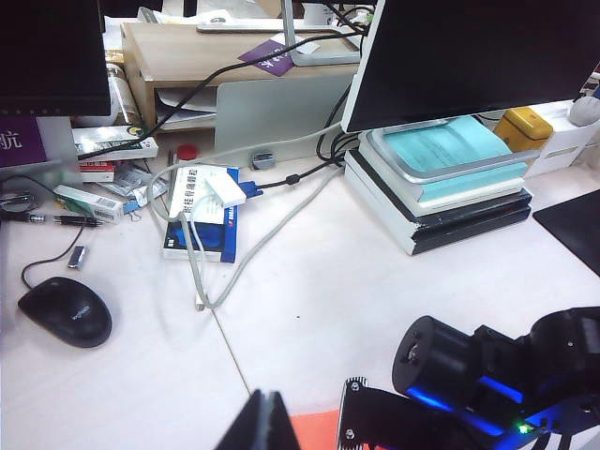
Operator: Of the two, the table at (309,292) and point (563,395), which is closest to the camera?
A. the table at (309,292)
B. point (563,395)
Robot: B.
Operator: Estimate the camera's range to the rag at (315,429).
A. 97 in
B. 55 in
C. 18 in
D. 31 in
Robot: C.
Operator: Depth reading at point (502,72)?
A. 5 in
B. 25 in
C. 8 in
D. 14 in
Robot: B.
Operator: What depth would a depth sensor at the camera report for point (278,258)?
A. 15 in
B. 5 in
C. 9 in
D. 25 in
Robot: D.
